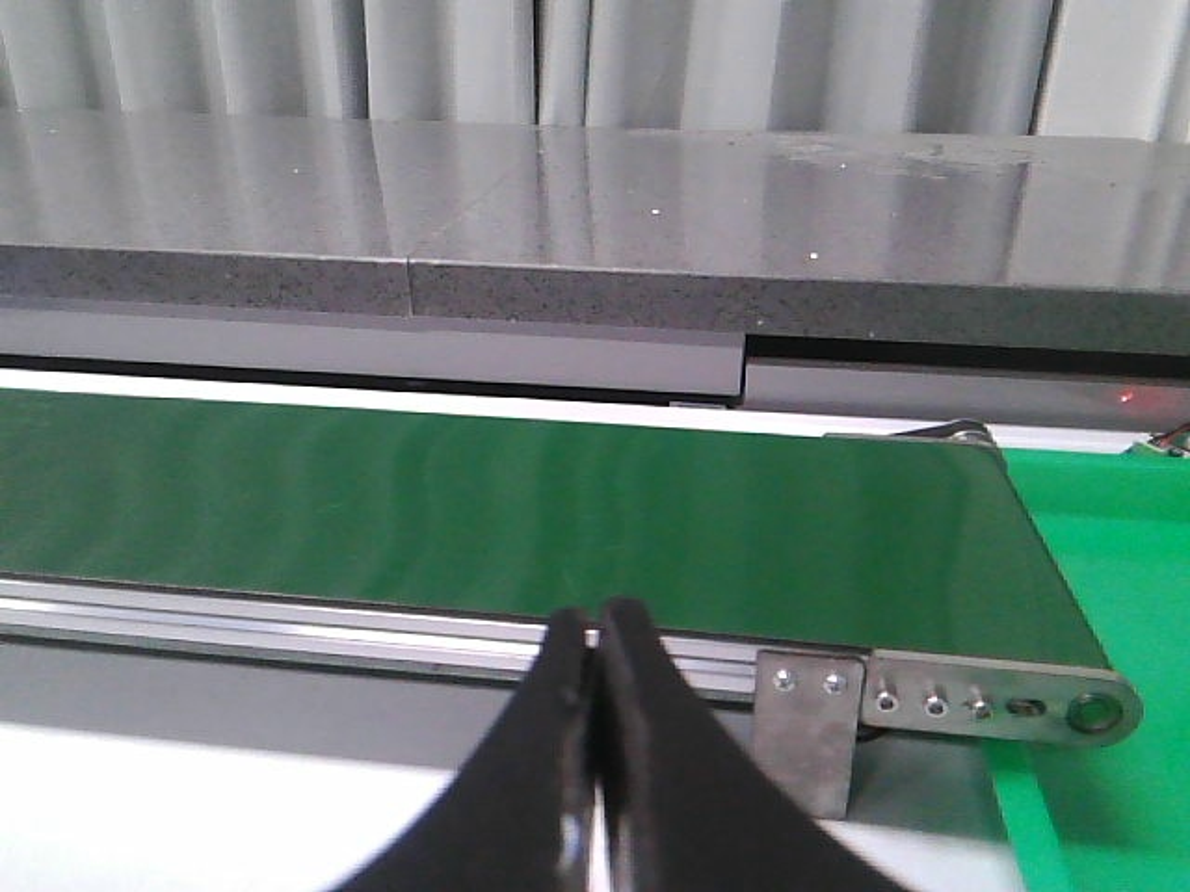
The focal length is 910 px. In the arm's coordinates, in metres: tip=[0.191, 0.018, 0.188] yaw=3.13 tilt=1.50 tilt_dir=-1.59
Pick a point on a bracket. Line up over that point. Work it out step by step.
Bracket: at (807, 692)
Spot straight below the gripper: below the image
Error right in the image: about 0.069 m
Error up in the image: about 0.143 m
Image right, in the arm's axes = (cos(yaw), sin(yaw)) = (cos(3.13), sin(3.13)) = (-1.000, 0.012)
Image up, in the arm's axes = (-sin(yaw), cos(yaw)) = (-0.012, -1.000)
Move = error right * image right + error up * image up = 0.069 * (-1.000, 0.012) + 0.143 * (-0.012, -1.000) = (-0.071, -0.142) m
Goal = tip + move = (0.191, 0.018) + (-0.071, -0.142) = (0.120, -0.124) m
Length of the move = sqrt((-0.071)^2 + (-0.142)^2) = 0.159 m
Lined up to begin with (within 0.02 m)? 0.159 >= 0.02, so no
